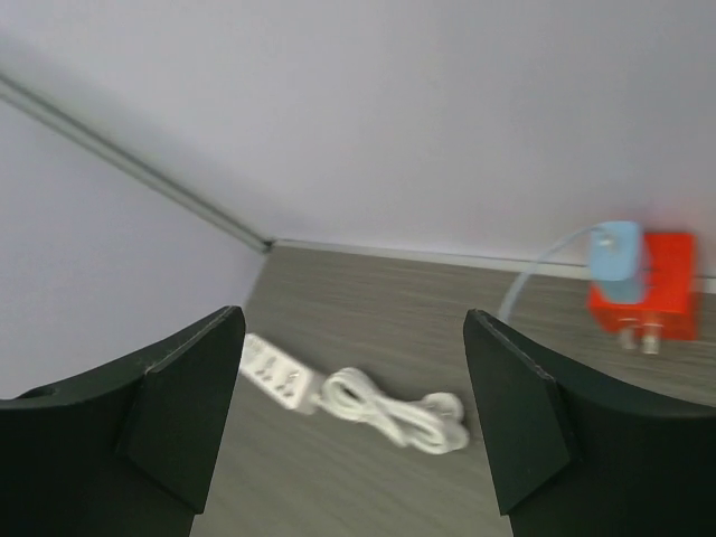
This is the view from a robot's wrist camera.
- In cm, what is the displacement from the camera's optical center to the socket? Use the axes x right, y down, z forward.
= [-7.8, 13.3, 50.7]
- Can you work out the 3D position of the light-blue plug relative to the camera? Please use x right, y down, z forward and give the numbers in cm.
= [16.2, -1.2, 27.2]
